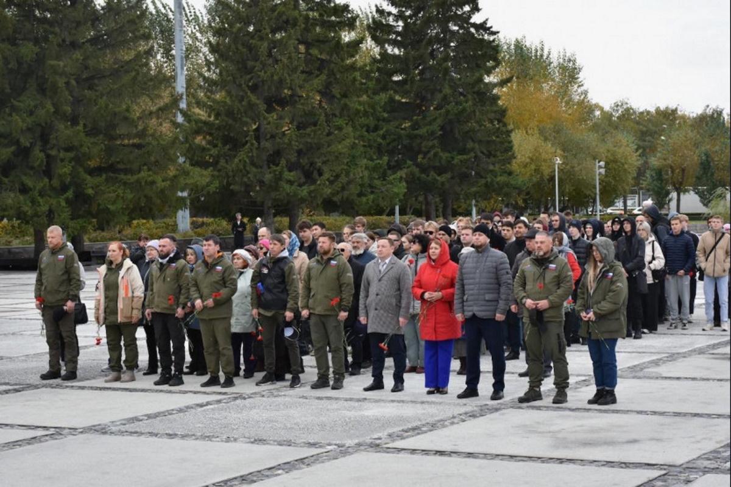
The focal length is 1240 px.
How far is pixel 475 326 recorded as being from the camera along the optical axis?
12.3 m

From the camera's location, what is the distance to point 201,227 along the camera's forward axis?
57812mm

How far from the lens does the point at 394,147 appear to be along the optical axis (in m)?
59.6

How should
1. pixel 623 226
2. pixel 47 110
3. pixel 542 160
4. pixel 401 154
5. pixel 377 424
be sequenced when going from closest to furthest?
1. pixel 377 424
2. pixel 623 226
3. pixel 47 110
4. pixel 401 154
5. pixel 542 160

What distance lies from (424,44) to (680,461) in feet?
170

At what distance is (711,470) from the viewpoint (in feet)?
27.4

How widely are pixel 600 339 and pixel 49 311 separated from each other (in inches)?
267

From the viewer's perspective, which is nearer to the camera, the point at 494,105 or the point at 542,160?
the point at 494,105

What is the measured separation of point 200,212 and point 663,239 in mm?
37643

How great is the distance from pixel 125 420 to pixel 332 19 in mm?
42691

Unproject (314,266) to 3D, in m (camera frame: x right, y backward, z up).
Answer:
(-0.56, -13.41, -0.25)

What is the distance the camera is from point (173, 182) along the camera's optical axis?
4503 centimetres

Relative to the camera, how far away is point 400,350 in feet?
42.8

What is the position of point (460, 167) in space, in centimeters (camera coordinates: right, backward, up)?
(461, -5988, 367)

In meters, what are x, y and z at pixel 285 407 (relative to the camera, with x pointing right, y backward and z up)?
(-0.78, -12.00, -1.59)

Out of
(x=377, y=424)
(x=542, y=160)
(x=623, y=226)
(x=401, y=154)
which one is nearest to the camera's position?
(x=377, y=424)

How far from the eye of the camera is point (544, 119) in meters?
79.6

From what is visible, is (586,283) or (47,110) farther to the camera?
(47,110)

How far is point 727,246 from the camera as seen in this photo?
1941 centimetres

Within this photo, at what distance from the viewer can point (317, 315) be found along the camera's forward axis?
1329 cm

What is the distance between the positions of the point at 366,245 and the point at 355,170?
36450 millimetres

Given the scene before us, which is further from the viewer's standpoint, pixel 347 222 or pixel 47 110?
pixel 347 222

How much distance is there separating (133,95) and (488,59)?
74.3 ft
